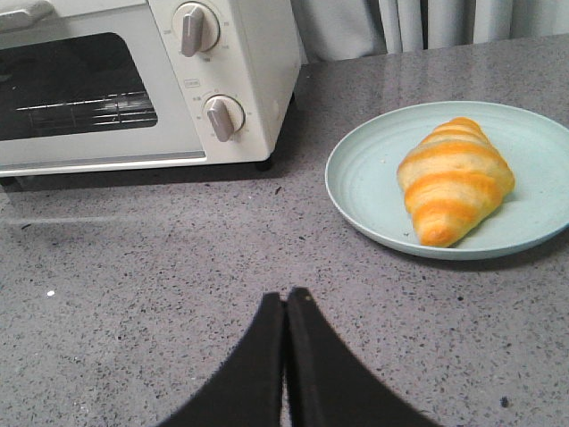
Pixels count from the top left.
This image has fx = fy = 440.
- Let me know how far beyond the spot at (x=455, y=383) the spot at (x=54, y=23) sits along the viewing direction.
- Approximately 11.7 cm.
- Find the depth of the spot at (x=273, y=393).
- Approximately 7.0 cm.
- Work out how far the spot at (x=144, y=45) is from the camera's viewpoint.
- Approximately 36.2 cm.
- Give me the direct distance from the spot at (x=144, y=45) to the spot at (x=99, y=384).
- Approximately 26.0 cm.
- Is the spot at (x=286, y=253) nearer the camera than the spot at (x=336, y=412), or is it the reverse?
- The spot at (x=336, y=412).
